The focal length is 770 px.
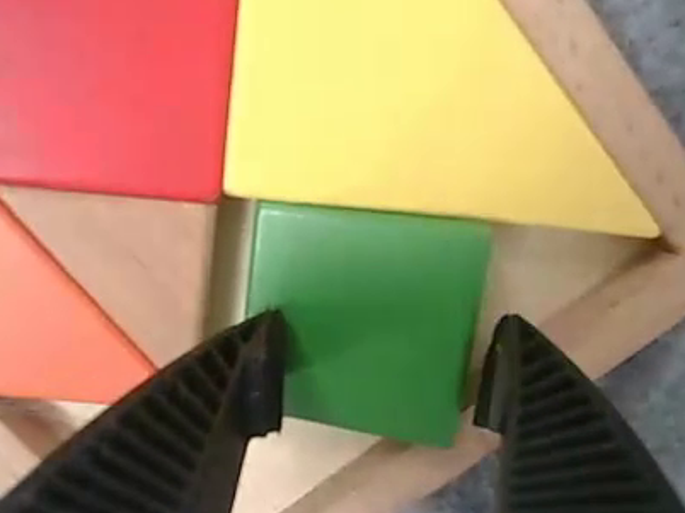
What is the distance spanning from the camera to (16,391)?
0.126 meters

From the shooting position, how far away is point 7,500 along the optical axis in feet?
0.279

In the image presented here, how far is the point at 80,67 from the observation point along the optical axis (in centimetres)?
11.0

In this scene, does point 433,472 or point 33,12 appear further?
point 433,472

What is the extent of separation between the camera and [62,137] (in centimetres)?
11.3

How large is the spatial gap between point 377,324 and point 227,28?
50 millimetres

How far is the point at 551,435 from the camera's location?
0.100 metres

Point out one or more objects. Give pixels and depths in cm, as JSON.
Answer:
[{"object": "yellow wooden triangle", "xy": [385, 62], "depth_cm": 11.3}, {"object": "green wooden square", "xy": [372, 314], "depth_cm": 12.2}, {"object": "square wooden tray", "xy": [576, 62], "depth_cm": 11.6}, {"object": "red wooden triangle", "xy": [63, 29], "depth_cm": 10.8}]

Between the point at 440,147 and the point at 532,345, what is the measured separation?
0.032m

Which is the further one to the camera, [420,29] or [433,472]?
[433,472]

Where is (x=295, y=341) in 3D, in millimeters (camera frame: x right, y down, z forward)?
(-7, 13, 124)

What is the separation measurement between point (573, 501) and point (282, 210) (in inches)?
2.21

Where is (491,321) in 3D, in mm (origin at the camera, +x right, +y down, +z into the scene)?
(26, 11, 136)

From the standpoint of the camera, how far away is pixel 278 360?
0.385 ft

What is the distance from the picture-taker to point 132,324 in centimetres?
12.4

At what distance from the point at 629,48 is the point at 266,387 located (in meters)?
0.078

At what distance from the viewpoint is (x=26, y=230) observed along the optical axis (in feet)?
0.390
